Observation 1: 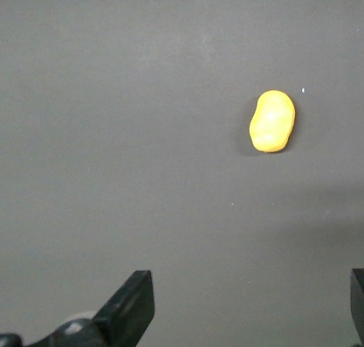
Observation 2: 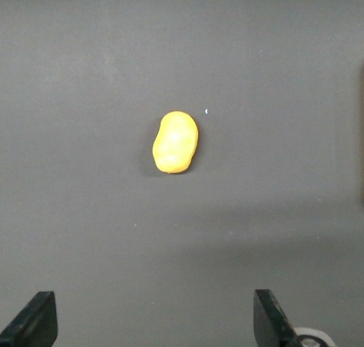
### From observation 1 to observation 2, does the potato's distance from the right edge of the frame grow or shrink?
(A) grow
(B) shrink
A

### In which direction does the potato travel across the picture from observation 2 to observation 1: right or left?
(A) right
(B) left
A

